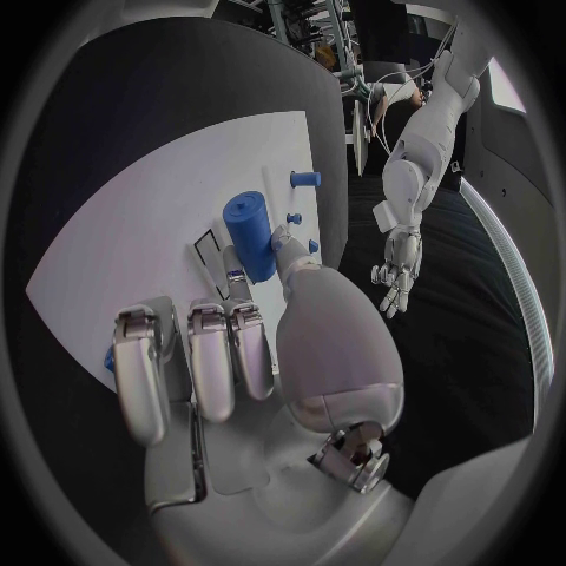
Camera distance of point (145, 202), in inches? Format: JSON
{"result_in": 3.3}
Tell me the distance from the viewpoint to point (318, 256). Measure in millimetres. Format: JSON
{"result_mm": 394}
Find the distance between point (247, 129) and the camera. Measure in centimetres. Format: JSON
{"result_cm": 14.3}
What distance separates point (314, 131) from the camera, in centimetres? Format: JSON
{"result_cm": 27.9}
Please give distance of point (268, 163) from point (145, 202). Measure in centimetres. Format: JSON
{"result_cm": 14.6}
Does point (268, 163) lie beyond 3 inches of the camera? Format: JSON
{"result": true}
